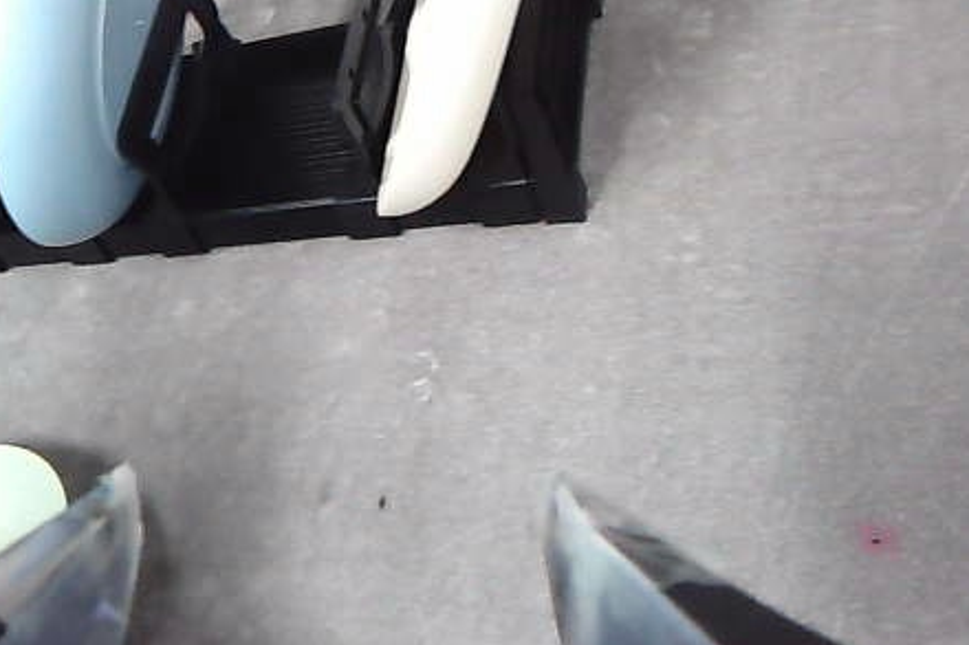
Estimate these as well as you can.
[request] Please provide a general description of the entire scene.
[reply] A black rack at the upper left holds a light blue item and a cream-coloured item, both standing on edge. Two pointed gripper fingers extend into view from the bottom, and part of a pale, rounded object is visible at the left edge. The remainder of the view is largely an open grey surface.
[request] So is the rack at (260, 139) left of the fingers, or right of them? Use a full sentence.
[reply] Compared with the jaws, the rack at (260, 139) is off to the left.
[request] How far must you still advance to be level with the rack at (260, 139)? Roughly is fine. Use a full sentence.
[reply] Along where the gripper points, the separation between its tips and the rack at (260, 139) is 0.36 m.
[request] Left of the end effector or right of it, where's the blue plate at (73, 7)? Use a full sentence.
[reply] To line up with the blue plate at (73, 7), the gripper must shift left.
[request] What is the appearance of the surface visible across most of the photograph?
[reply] The surface is grey and lightly mottled, with a few small marks on it.
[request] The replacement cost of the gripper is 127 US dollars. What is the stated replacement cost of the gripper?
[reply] The stated replacement cost of the gripper is 127 US dollars.
